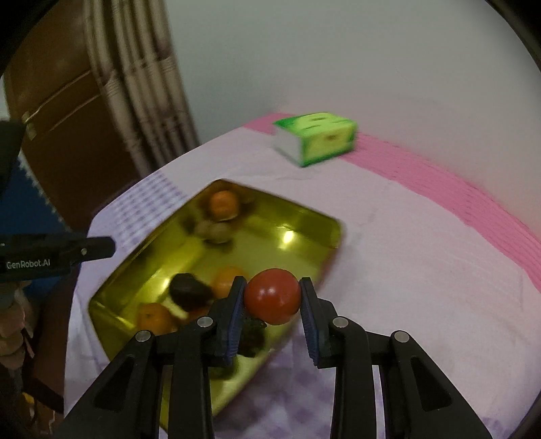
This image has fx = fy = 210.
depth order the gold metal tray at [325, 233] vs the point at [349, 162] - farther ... The point at [349, 162]
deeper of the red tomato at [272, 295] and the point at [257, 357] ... The point at [257, 357]
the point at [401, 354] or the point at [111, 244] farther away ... The point at [111, 244]
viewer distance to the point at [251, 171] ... 0.352 m
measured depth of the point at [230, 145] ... 0.443 m
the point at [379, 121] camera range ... 0.376 m
